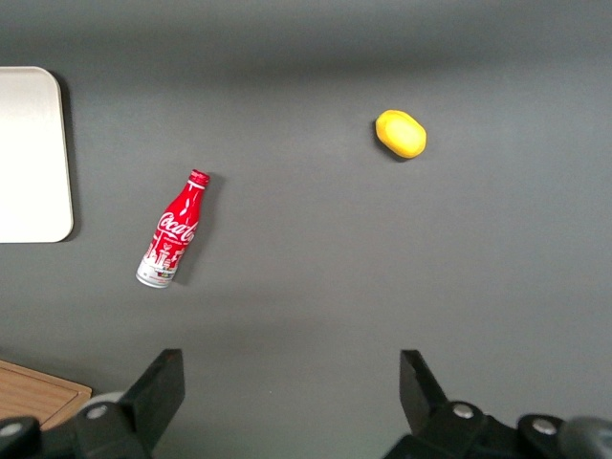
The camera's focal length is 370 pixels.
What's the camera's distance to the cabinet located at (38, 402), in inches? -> 22.5in.
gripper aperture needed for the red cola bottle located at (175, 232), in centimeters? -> 5.5cm.
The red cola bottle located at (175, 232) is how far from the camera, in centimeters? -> 53.8cm.
